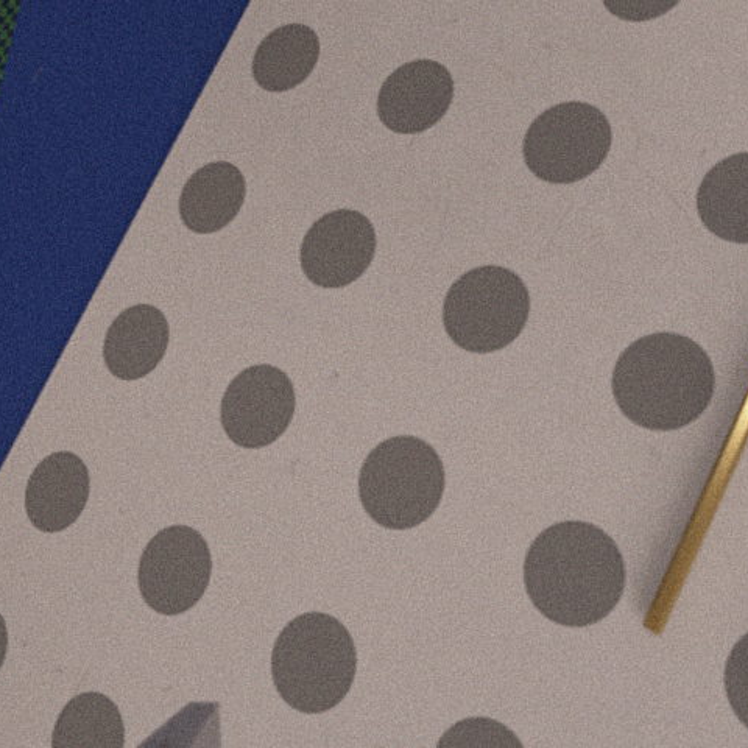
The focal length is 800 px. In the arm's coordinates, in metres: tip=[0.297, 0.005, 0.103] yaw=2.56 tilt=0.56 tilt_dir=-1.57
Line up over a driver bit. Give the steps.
Driver bit: at (731, 449)
Going straight down, the gripper lands at: (620, 678)
Offset right in the picture ≈ 0.024 m
Offset up in the picture ≈ 0.045 m
Picture right, in the arm's axes = (cos(yaw), sin(yaw)) = (cos(2.56), sin(2.56)) = (-0.836, 0.549)
Picture up, in the arm's axes = (-sin(yaw), cos(yaw)) = (-0.549, -0.836)
Move = offset right · picture right + offset up · picture up = 0.024 · (-0.836, 0.549) + 0.045 · (-0.549, -0.836) = (-0.045, -0.024) m
Goal = tip + move = (0.297, 0.005) + (-0.045, -0.024) = (0.252, -0.019) m
Length of the move = √((-0.045)² + (-0.024)²) = 0.051 m
Lined up to begin with (within 0.02 m)? 0.051 ≥ 0.02, so no
